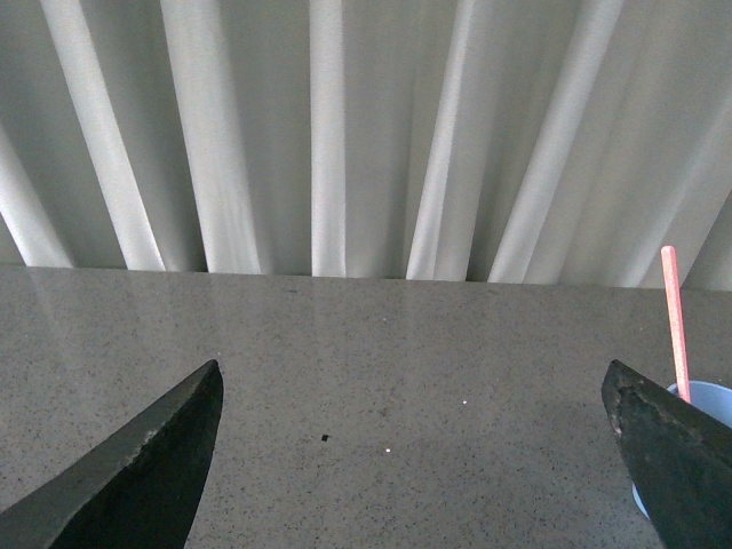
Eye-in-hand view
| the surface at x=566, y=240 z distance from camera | 628mm. |
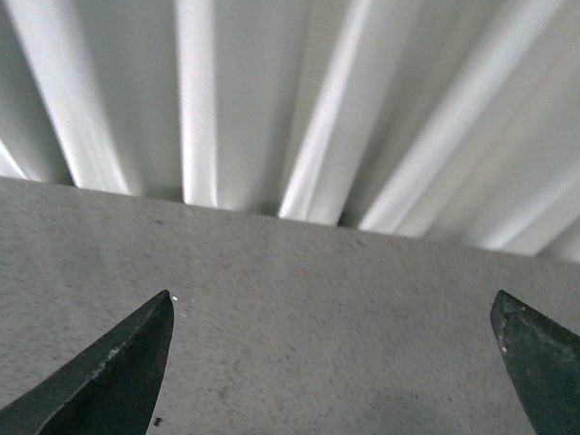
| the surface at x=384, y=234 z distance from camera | 554mm. |
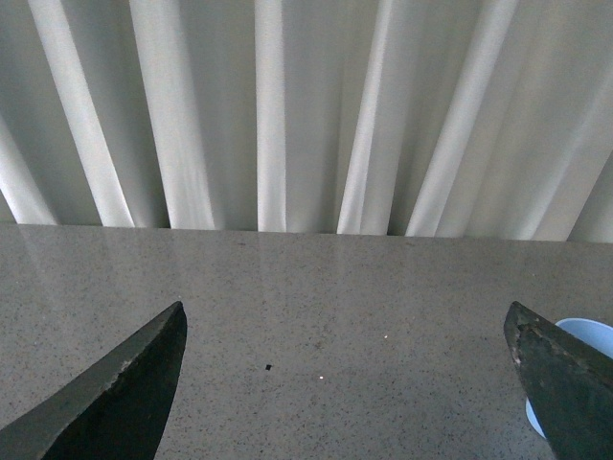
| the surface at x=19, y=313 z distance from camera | 483mm. |
